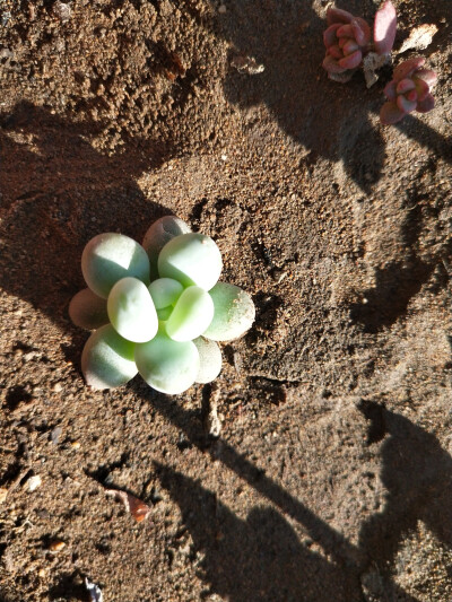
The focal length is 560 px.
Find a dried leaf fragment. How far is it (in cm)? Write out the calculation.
Position in the image: (131, 504)
Edge pixels: (105, 489), (147, 516)
Apparent span = √((147 - 105)² + (516 - 489)²) = 50 px
Real span ≈ 1.5 cm
Depth = focal length × real span / apparent span = 560 × 1.5 / 50 = 16.8 cm
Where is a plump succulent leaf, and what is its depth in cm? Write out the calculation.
Position in the image: (167, 364)
Edge pixels: (136, 347), (194, 378)
Apparent span = √((194 - 136)² + (378 - 347)²) = 66 px
Real span ≈ 1.7 cm
Depth = focal length × real span / apparent span = 560 × 1.7 / 66 = 14.4 cm
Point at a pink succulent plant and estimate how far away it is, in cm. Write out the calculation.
Position in the image: (345, 41)
Edge pixels: (341, 72), (346, 10)
Apparent span = √((346 - 341)² + (72 - 10)²) = 62 px
Real span ≈ 1.9 cm
Depth = focal length × real span / apparent span = 560 × 1.9 / 62 = 17.2 cm
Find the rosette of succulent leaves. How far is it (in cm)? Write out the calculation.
Position in the image: (157, 308)
Edge pixels: (85, 345), (234, 286)
Apparent span = √((234 - 85)² + (345 - 286)²) = 160 px
Real span ≈ 4.3 cm
Depth = focal length × real span / apparent span = 560 × 4.3 / 160 = 15.1 cm
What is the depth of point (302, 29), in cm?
18.0
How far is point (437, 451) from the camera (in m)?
0.204
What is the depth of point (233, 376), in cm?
18.8
